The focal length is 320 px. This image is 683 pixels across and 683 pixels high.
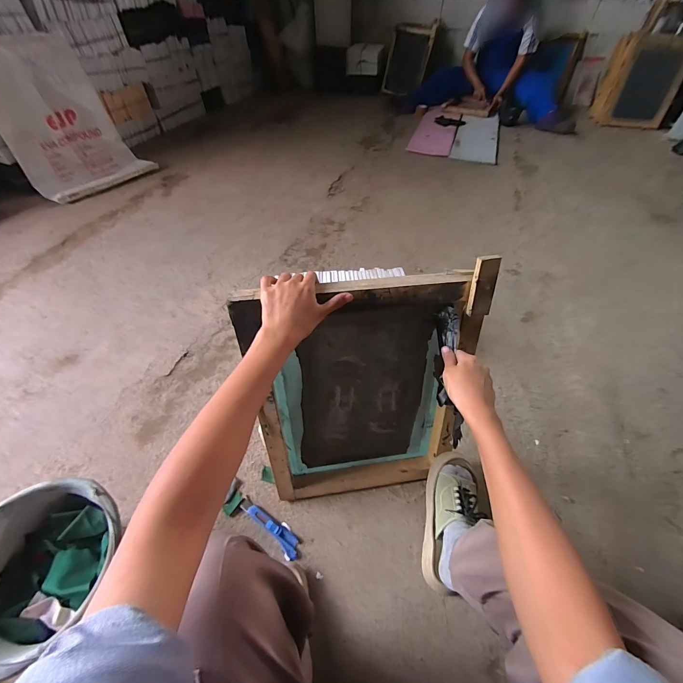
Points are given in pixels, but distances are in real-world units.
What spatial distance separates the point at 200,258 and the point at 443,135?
1822mm

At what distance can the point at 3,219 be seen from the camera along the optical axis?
4.779ft

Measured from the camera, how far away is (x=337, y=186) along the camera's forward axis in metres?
1.669

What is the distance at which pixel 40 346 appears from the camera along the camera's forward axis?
0.945 meters

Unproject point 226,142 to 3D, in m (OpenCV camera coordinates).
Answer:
(-0.735, -1.273, 2.023)

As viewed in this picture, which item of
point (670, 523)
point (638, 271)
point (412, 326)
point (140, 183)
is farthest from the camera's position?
point (140, 183)

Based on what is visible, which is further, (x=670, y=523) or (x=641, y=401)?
(x=641, y=401)

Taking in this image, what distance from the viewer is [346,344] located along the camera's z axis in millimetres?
522

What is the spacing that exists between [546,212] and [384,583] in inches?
65.80

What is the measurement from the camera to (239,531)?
2.116ft

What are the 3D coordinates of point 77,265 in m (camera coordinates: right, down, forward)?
(-1.037, -0.300, 1.232)

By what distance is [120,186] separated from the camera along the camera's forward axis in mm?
1648

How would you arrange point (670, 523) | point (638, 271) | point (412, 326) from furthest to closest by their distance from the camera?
point (638, 271) → point (670, 523) → point (412, 326)

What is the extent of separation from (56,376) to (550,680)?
1171mm

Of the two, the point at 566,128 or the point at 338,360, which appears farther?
the point at 566,128

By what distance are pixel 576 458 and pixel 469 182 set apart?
60.37 inches

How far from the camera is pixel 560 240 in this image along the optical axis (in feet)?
4.448

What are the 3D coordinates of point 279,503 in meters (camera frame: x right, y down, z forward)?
(-0.134, 0.351, 0.680)

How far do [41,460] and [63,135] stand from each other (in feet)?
5.705

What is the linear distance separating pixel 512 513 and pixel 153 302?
3.628ft

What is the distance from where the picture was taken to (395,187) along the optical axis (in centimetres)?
166.5

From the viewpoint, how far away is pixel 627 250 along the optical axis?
1.228 meters

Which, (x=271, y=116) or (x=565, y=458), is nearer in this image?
(x=565, y=458)
